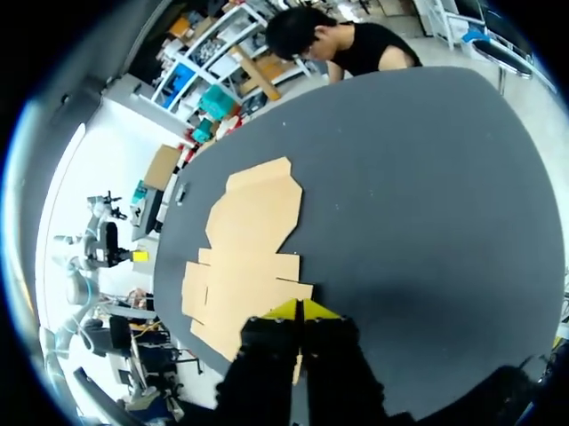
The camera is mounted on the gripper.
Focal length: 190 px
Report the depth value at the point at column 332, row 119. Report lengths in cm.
31.3 cm
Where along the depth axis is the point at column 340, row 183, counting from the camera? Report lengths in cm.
26.4 cm
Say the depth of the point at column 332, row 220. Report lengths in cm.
25.4 cm
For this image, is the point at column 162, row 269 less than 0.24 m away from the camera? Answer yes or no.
No
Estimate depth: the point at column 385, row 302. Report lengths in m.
0.185 m
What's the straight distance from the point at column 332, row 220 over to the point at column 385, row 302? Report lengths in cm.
12.9 cm
